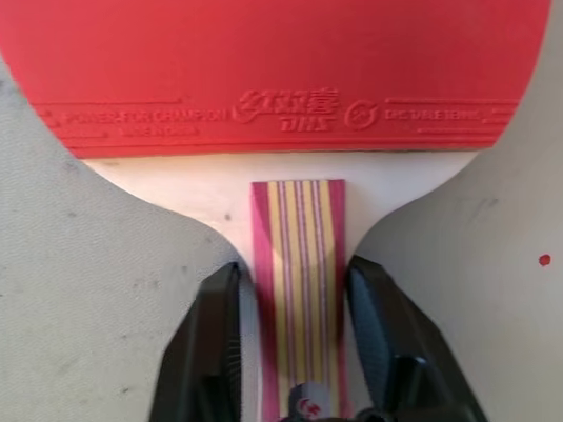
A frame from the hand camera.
<question>What's the z-distance of the striped wooden handle from the camera in cm? Reply in plain English.</question>
<answer>The range from the camera to the striped wooden handle is 11.2 cm.</answer>
<question>Planning a pinch grasp: is the striped wooden handle narrower than the 4.1 cm finger gap?</question>
<answer>yes</answer>
<question>Give me the longest visible dimension of the striped wooden handle. Use cm. Reply in plain English.</question>
<answer>Measured along its longest side, the striped wooden handle is about 5.7 cm.</answer>
